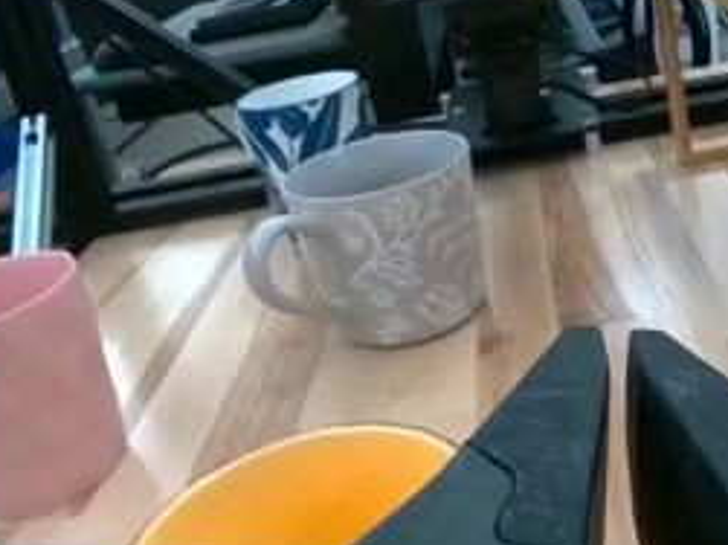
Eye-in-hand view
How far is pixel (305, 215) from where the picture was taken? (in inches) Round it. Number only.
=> 19
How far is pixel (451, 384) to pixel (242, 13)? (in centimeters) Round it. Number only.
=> 89
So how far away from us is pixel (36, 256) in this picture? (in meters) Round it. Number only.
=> 0.49
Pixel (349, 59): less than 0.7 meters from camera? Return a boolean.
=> False
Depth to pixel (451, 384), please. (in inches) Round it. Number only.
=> 19
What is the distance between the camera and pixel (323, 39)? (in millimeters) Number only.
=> 1135
